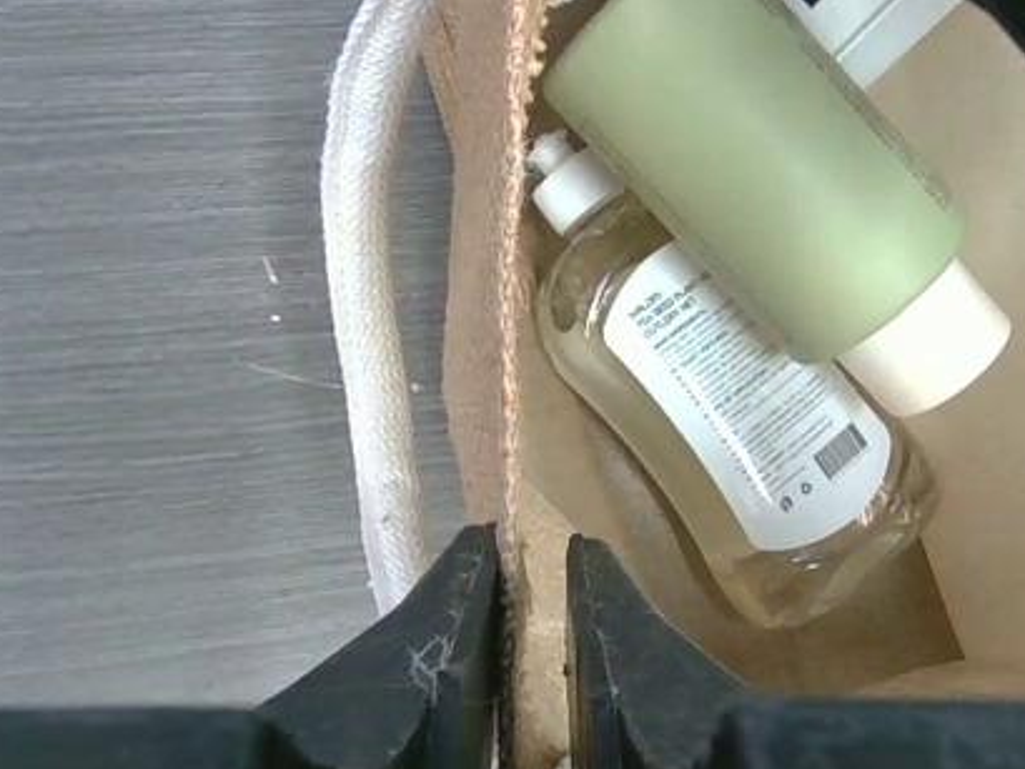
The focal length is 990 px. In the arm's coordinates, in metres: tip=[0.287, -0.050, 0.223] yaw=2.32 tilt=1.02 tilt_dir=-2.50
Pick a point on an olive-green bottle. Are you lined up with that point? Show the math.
Olive-green bottle: at (750, 146)
Where the gripper would land if lowered straight down: (435, 555)
Offset right in the picture ≈ 0.075 m
Offset up in the picture ≈ 0.112 m
Picture right, in the arm's axes = (cos(yaw), sin(yaw)) = (cos(2.32), sin(2.32)) = (-0.681, 0.732)
Picture up, in the arm's axes = (-sin(yaw), cos(yaw)) = (-0.732, -0.681)
Move = offset right * picture right + offset up * picture up = 0.075 * (-0.681, 0.732) + 0.112 * (-0.732, -0.681) = (-0.133, -0.021) m
Target = tip + move = (0.287, -0.050) + (-0.133, -0.021) = (0.154, -0.071) m
Distance to move = sqrt((-0.133)^2 + (-0.021)^2) = 0.135 m
Lined up (within 0.02 m)? 0.135 >= 0.02, so no
